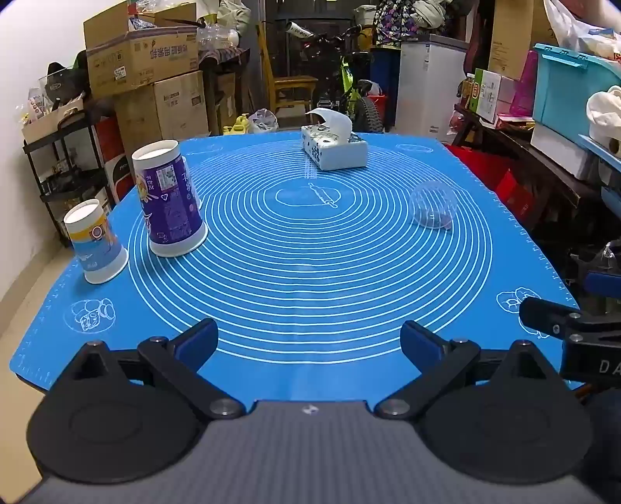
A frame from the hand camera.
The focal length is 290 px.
Looking at this photo, what's the depth of the tissue box @ (334, 145)? I need it in centimeters. 47.3 cm
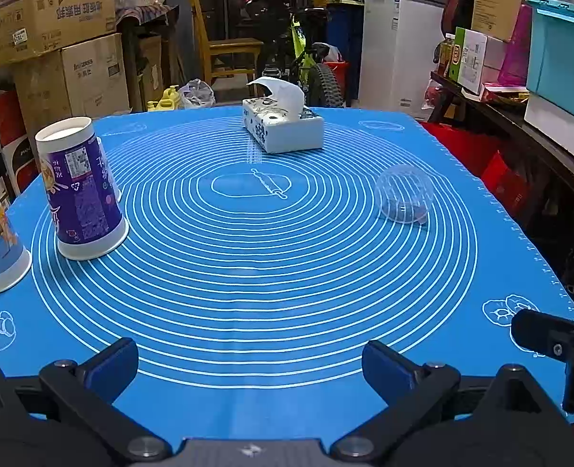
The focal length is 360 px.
Looking at this photo, what's the depth of the white tissue box @ (282, 124)? I need it in centimeters. 48.6 cm
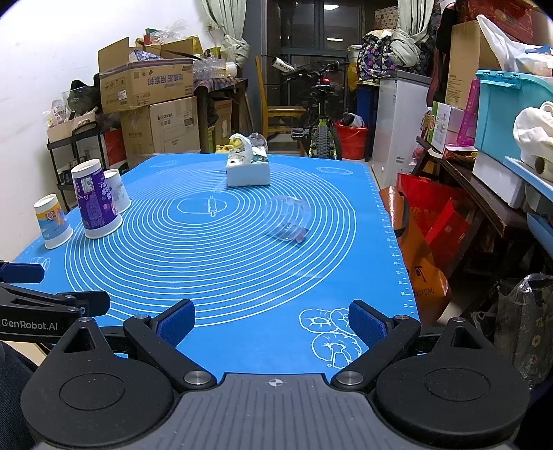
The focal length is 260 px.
Looking at this photo, what's the depth of the purple cup @ (94, 204)? I need it in centimeters. 35.0 cm
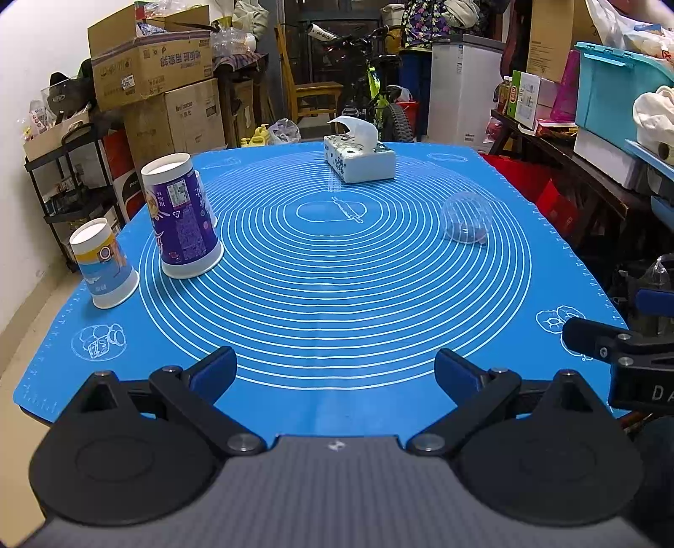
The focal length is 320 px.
Looking at this photo, what's the depth of the spot at pixel (300, 14)? I need it in centimeters. 232.6 cm
